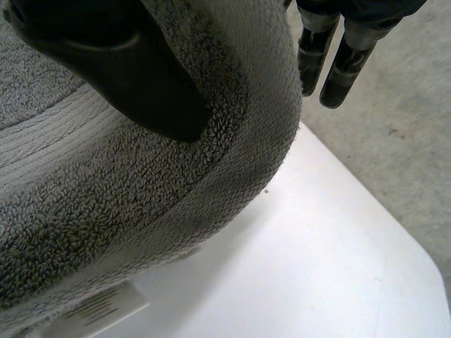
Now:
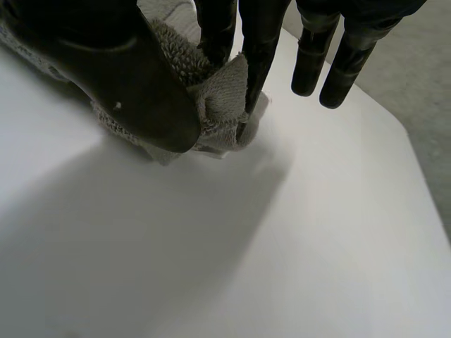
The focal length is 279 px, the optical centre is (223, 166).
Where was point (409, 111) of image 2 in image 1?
[448, 254]
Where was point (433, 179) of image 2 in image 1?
out of view
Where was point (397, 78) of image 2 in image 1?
[435, 213]
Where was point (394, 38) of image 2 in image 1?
[436, 171]
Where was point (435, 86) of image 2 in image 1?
out of view
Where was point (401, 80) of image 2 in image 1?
[440, 217]
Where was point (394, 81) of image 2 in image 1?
[432, 216]
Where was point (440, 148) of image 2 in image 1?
out of view
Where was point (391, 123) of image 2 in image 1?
[423, 269]
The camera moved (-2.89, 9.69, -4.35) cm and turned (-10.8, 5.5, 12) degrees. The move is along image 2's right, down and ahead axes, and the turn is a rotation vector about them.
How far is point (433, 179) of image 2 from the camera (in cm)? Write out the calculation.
In image 1: out of view, so can't triangulate
Depth ≈ 64.1 cm
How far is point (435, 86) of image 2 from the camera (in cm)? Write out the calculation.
In image 1: out of view, so can't triangulate
Depth ≈ 55.4 cm
